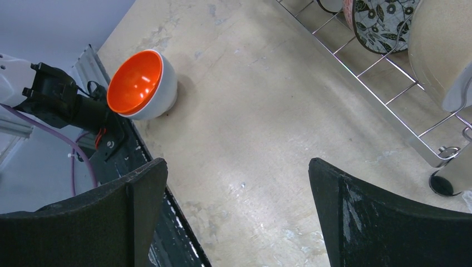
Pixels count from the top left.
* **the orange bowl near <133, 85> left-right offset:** Left: 18.4 cm
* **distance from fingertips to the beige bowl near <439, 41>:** 14.0 cm
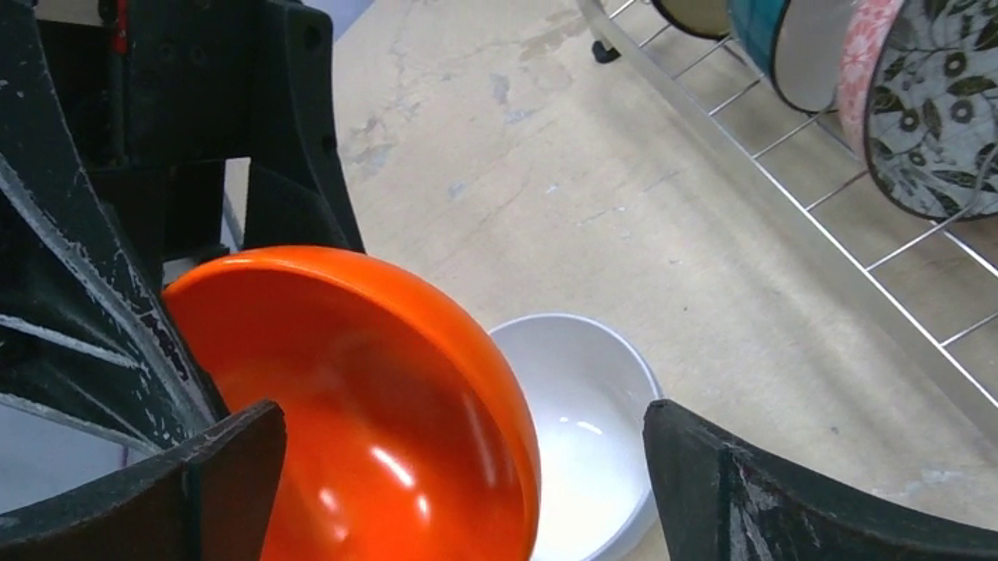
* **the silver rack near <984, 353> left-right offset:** Right: 20.3 cm
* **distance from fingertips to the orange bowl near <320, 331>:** 4.8 cm
